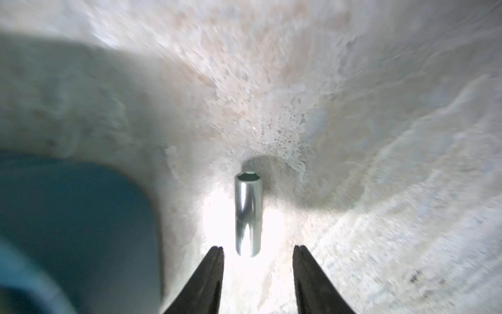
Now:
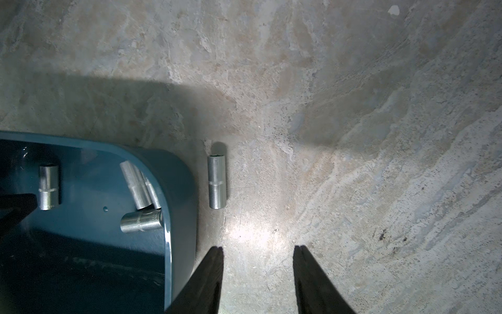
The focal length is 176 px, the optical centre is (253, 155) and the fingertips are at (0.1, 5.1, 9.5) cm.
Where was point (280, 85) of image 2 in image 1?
[292, 60]
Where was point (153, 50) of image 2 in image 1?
out of view
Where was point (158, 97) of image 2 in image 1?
[78, 71]
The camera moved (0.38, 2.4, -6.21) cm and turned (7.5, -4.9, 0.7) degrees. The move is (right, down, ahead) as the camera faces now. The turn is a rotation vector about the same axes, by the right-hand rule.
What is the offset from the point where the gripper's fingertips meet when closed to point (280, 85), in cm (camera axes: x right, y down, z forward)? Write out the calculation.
In image 1: (292, 60)
Lens distortion: small
Corrected for the turn = (292, 60) rotated by (-7.5, 4.9, -0.7) degrees = (304, 86)
Disparity in x = 304 - 280 = 24 px
Pixels from centre = 304 - 253 = 51 px
Depth = (focal length × move right - pixels from centre × move ahead) / disparity = (176 × 0.38 - 51 × (-6.21)) / 24 = (66.88 - (-316.71)) / 24 = 383.59 / 24 = 16.0 cm
Right of the camera ≈ 2.5 cm
Down from the camera ≈ -5.9 cm
Offset = (right, down, depth) - fingertips = (2.5, -5.9, 16.0) - (0.1, 5.1, 9.5) = (2.4, -11.0, 6.5) cm
Would the fingertips close on that exact spot? no
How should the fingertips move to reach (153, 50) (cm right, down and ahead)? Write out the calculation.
In image 1: out of view, so can't triangulate
Depth by eye ≈ 16.7 cm
Right of the camera ≈ -9.5 cm
Down from the camera ≈ -9.3 cm
Offset = (right, down, depth) - fingertips = (-9.5, -9.3, 16.7) - (0.1, 5.1, 9.5) = (-9.6, -14.4, 7.2) cm
Would the fingertips close on that exact spot? no
